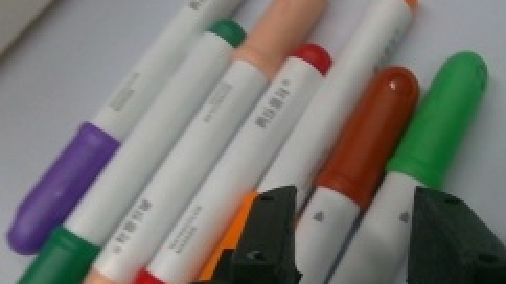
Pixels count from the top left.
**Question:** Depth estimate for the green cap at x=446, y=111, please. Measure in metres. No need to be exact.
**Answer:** Depth: 0.14 m.

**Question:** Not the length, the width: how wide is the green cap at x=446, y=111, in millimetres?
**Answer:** Something like 15 mm.

